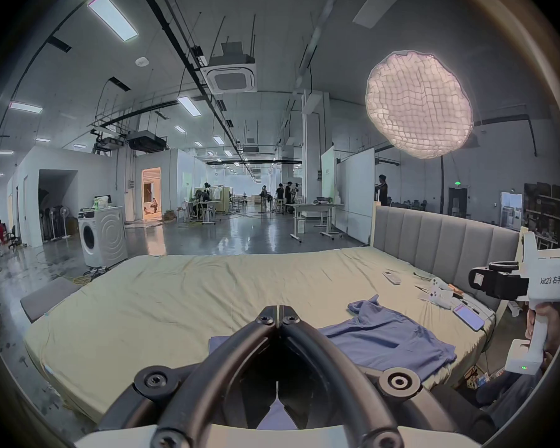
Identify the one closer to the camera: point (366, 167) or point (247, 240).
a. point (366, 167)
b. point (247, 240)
a.
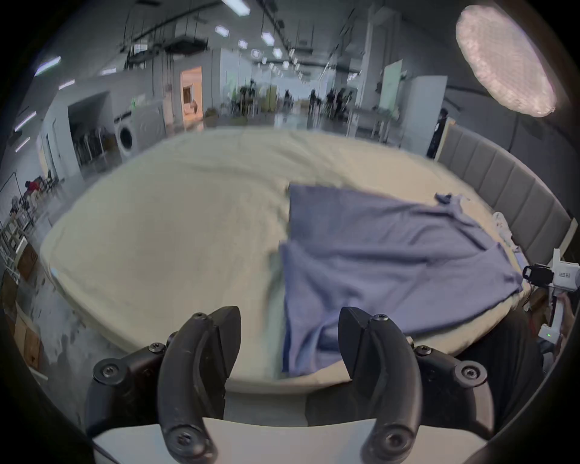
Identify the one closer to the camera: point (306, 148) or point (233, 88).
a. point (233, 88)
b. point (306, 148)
b.
